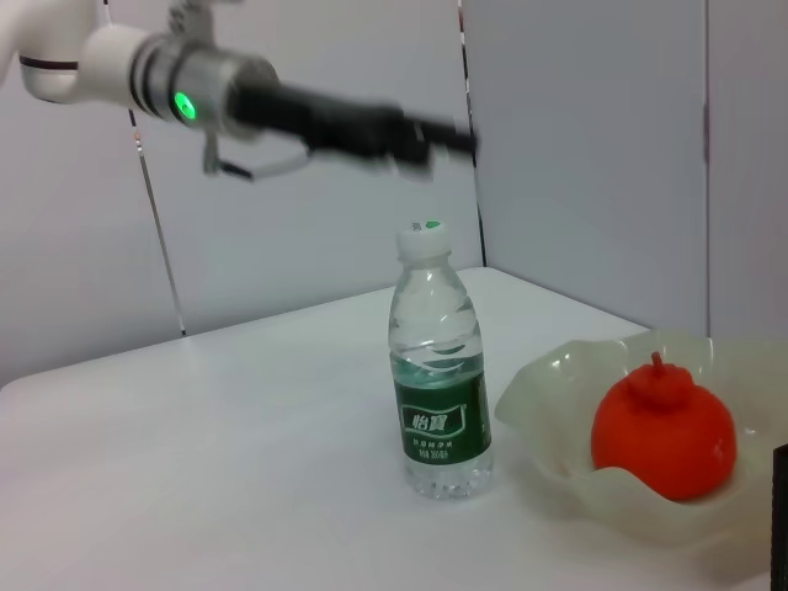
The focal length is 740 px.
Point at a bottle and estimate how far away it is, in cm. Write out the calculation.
Location: (440, 371)
Opposite edges: (422, 226), (452, 498)
Apparent size = sqrt((452 - 422)^2 + (498 - 226)^2) = 274 px
True size ≈ 17.6 cm
Depth = focal length * true size / apparent size = 740 * 17.6 / 274 = 47.5 cm
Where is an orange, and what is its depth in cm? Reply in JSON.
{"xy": [664, 425], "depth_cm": 44.6}
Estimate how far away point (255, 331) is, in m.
0.861
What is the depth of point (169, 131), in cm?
81.9
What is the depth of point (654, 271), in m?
0.695
